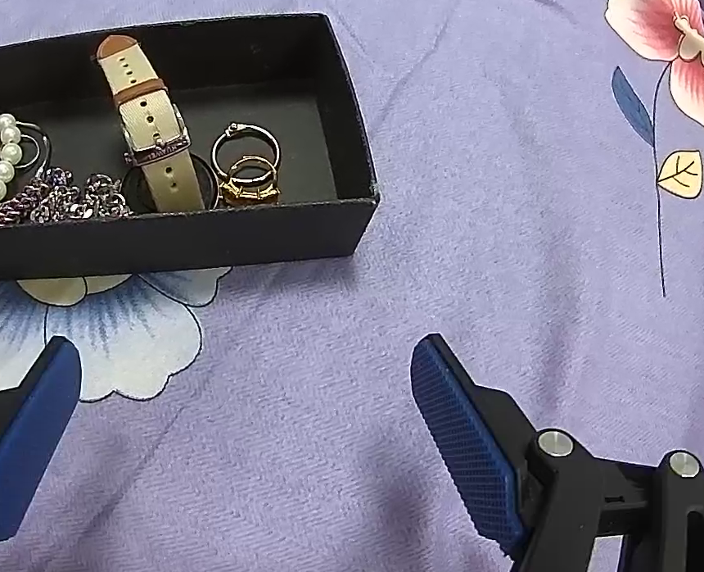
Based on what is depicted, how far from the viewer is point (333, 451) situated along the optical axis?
166 mm

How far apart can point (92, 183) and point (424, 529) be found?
18.4cm

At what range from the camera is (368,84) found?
0.229 metres

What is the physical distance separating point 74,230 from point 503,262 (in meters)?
0.163

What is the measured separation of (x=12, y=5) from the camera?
207 mm

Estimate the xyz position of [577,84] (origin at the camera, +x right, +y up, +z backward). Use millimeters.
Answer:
(136, 107, -254)

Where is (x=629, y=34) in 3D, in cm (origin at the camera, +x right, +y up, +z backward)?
(20.8, 16.1, -28.6)

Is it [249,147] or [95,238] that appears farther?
[249,147]

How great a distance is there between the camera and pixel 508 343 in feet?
0.624

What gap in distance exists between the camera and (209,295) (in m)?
0.181

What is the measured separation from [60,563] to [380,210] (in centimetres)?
18.1

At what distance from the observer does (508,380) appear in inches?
7.26

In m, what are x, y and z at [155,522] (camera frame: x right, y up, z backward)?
(-0.060, -0.081, -0.145)

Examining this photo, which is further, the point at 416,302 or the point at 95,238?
the point at 416,302

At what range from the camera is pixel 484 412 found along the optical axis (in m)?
0.091

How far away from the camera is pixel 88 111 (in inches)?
7.70

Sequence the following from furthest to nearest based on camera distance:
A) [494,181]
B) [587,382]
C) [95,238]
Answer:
[494,181] > [587,382] > [95,238]

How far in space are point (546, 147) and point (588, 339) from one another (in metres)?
0.096

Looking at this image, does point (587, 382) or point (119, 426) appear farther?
point (587, 382)

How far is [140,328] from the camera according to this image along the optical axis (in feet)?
0.561

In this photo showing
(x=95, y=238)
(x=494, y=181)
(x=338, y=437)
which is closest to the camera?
(x=95, y=238)

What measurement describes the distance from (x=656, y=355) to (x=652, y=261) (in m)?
0.047

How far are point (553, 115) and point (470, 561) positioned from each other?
0.209 metres
